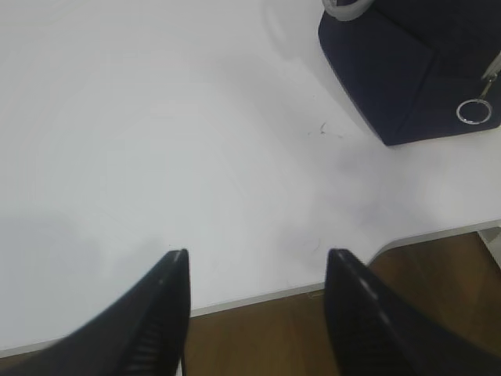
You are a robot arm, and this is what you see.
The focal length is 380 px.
Would the grey bag handle seen at (348, 12) remain out ahead of the end effector after it moves 20 centimeters forward? Yes or no?
yes
Is the grey bag handle seen at (348, 12) located on the left relative to the gripper in this image? Yes or no?
no
In the end effector frame, what up/down move lines me up with the grey bag handle seen at (348, 12)? A rough figure will do.
9 centimeters up
